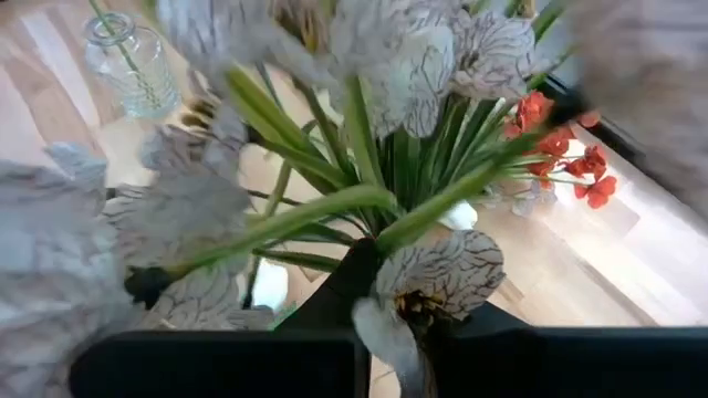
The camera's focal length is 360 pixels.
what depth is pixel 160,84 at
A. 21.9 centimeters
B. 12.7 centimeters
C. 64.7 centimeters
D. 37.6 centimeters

D.

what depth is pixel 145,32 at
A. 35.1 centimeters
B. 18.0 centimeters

A.

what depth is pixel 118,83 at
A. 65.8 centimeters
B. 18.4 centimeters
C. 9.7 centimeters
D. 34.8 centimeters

D.

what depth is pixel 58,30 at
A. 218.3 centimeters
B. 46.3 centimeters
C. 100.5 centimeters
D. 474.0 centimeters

B.

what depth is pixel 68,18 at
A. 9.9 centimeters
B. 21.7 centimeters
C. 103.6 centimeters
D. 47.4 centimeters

D.

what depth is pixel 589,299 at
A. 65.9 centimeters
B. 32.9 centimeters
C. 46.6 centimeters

B.

